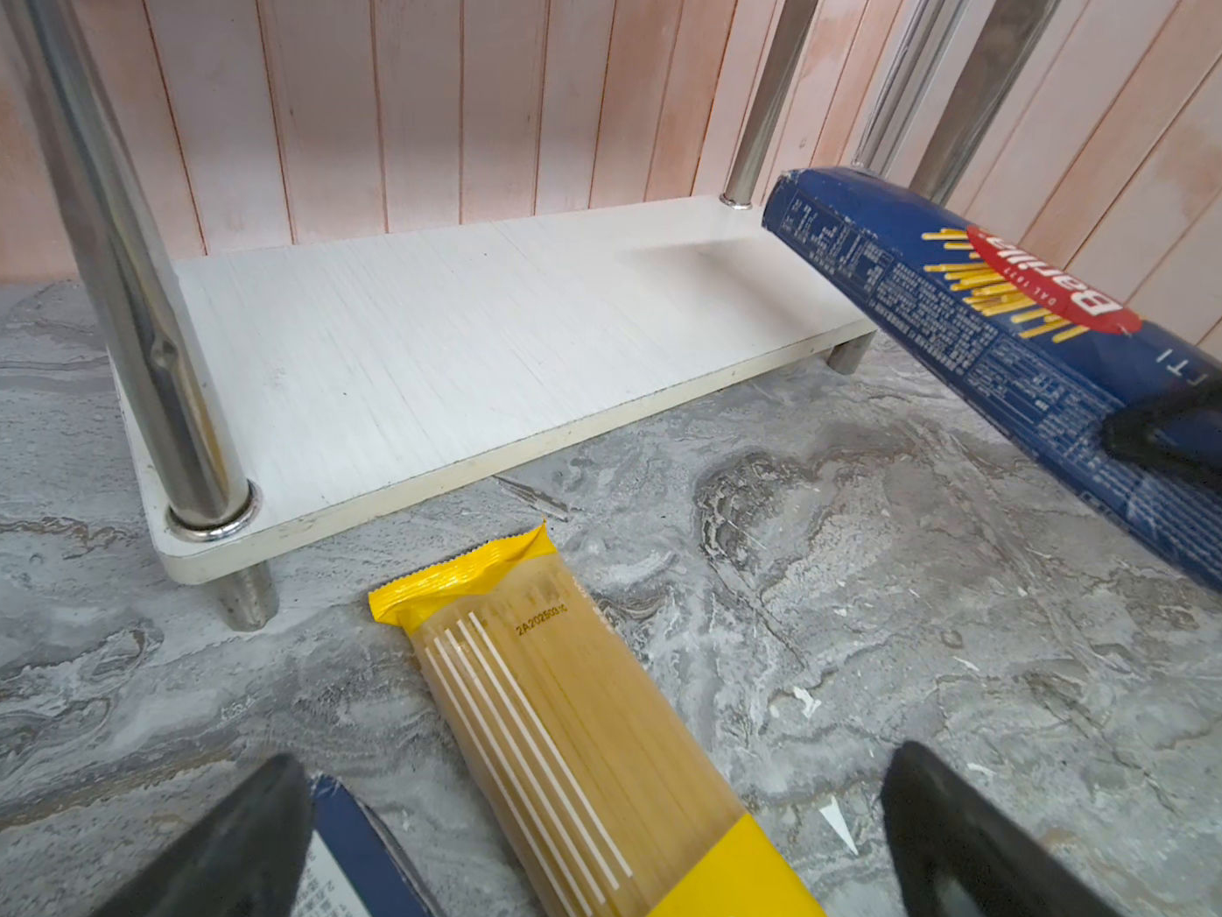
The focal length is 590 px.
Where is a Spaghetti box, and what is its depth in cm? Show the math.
Location: (1035, 345)
Edges: (1002, 430), (1103, 292)
Size in the image = √((1103 - 1002)² + (430 - 292)²) = 171 px
Physical size ≈ 7.4 cm
Depth = focal length × physical size / size in the image = 590 × 7.4 / 171 = 25.5 cm
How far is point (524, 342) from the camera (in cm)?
33.1
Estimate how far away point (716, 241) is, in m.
0.477
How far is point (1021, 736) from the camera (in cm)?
29.1
